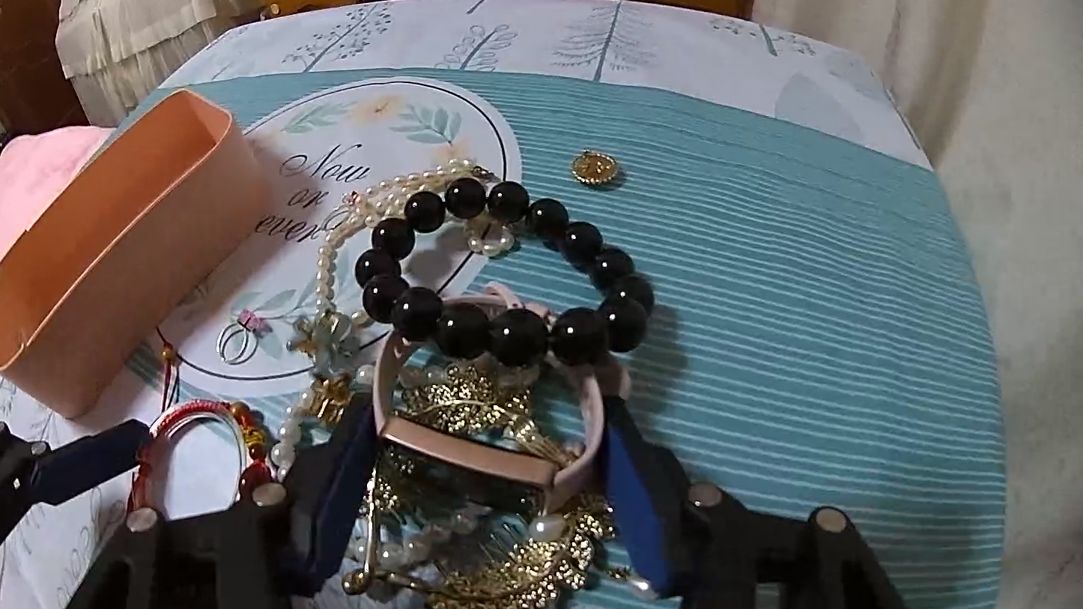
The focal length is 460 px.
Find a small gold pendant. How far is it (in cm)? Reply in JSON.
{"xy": [595, 166], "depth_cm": 18.1}
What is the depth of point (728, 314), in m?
0.139
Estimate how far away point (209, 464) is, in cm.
13.1
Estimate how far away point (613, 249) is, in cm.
14.6
